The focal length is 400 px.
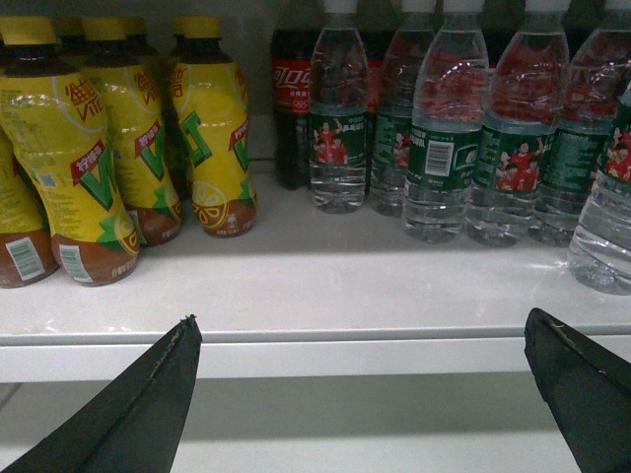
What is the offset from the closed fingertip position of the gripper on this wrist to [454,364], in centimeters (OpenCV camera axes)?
(9.1, 6.8, 20.3)

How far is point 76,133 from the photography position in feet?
0.897

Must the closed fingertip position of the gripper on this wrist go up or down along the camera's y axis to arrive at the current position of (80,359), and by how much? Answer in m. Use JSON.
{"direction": "down", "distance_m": 0.060}

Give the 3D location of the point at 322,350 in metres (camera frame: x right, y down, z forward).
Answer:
(-0.001, 0.077, 0.295)

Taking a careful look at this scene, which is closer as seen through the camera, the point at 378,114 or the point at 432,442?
the point at 378,114

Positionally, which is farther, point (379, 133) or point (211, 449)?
point (211, 449)

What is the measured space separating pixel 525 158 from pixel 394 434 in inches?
14.07

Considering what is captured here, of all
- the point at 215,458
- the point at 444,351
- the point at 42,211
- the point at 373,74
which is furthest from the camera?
the point at 215,458

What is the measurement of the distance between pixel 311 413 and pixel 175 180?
340 millimetres

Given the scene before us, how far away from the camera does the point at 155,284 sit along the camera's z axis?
13.66 inches

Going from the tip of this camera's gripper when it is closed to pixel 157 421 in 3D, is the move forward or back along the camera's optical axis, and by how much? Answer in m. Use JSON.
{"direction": "back", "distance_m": 0.023}

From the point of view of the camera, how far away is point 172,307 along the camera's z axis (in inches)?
12.63

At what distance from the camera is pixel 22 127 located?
0.848ft

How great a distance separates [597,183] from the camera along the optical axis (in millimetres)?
319

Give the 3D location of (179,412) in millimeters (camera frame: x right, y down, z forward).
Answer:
(-32, 37, 88)

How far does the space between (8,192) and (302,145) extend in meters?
0.292

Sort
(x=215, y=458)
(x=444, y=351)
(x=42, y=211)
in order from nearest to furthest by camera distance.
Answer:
(x=444, y=351) < (x=42, y=211) < (x=215, y=458)

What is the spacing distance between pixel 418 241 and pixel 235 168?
0.200 metres

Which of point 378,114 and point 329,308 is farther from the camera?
point 378,114

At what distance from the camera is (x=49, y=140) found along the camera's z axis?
26.6cm

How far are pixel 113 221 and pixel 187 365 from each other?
278 mm

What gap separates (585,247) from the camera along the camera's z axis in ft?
1.100

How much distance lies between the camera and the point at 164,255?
15.23 inches

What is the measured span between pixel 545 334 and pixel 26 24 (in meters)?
0.333

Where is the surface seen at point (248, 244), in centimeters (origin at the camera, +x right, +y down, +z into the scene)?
(-7.7, -0.2, 40.7)

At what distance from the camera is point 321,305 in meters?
0.325

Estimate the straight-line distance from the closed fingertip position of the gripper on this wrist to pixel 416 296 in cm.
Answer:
24.8
